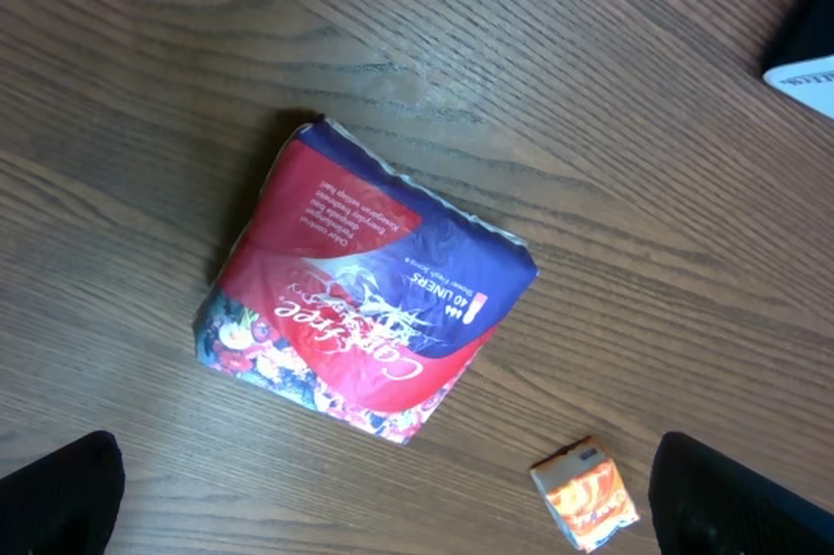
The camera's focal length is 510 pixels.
required lateral move for the white barcode scanner at (819, 56)	right
